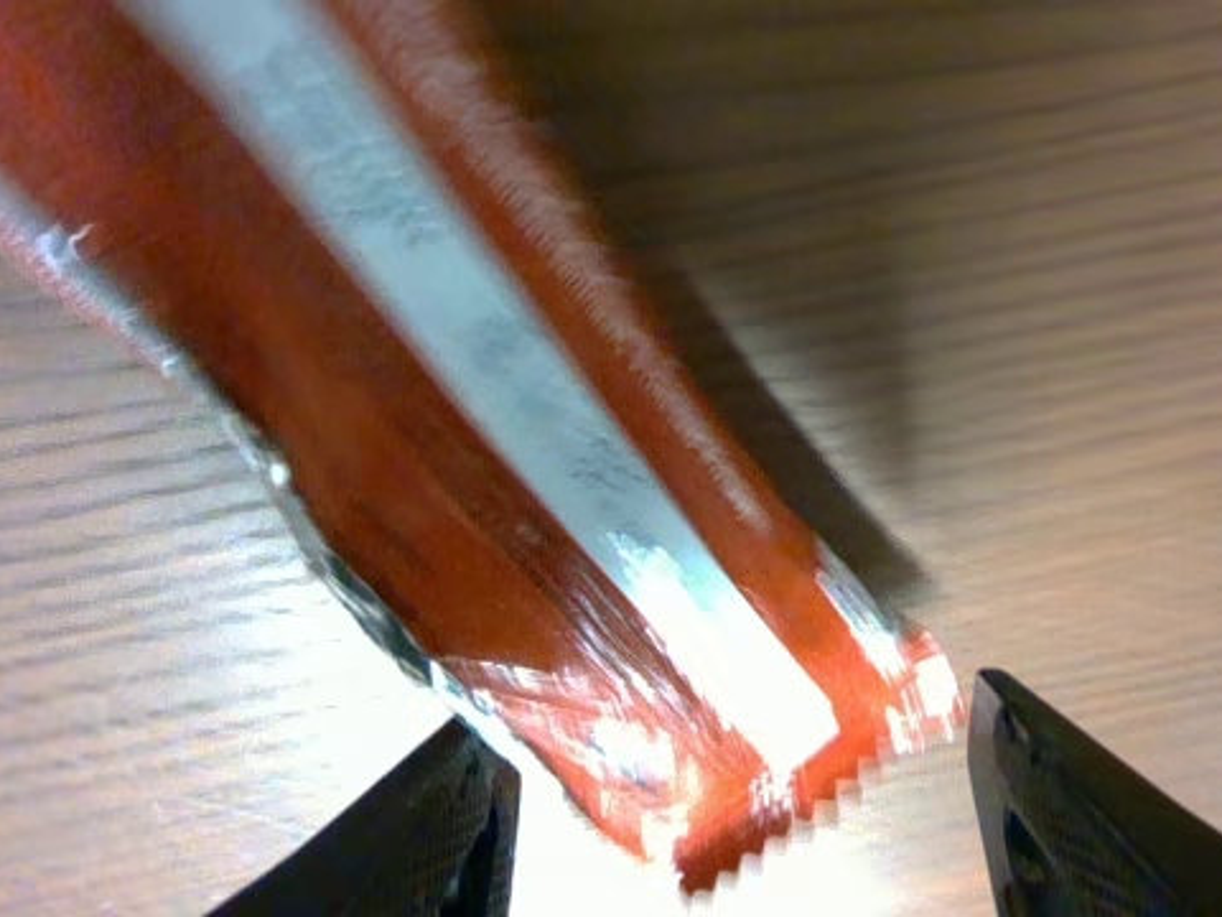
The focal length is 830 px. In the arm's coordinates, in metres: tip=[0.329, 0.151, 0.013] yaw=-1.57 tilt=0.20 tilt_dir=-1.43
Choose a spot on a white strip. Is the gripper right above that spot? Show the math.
White strip: pixel (245, 72)
Where the gripper would land: (688, 645)
Offset right in the picture ≈ -0.039 m
Offset up in the picture ≈ 0.072 m
Picture right, in the arm's axes = (cos(yaw), sin(yaw)) = (cos(-1.57), sin(-1.57)) = (0.001, -1.000)
Picture up, in the arm's axes = (-sin(yaw), cos(yaw)) = (1.000, 0.001)
Move = offset right * picture right + offset up * picture up = -0.039 * (0.001, -1.000) + 0.072 * (1.000, 0.001) = (0.072, 0.039) m
Target = tip + move = (0.329, 0.151) + (0.072, 0.039) = (0.401, 0.190) m
Length of the move = sqrt(0.072^2 + 0.039^2) = 0.082 m
Lined up (within 0.02 m)? 0.082 >= 0.02, so no
